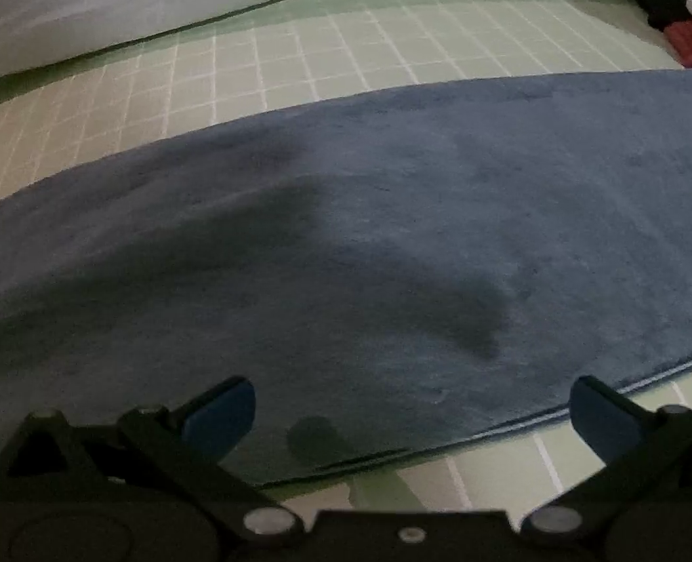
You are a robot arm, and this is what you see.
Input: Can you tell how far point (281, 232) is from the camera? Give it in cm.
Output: 24.4 cm
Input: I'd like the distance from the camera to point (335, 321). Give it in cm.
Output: 21.5 cm
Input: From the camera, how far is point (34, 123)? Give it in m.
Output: 0.359 m
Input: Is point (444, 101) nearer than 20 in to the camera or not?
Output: Yes
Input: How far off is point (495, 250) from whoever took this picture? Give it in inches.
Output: 9.2 in
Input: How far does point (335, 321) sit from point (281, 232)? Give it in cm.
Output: 5.8 cm
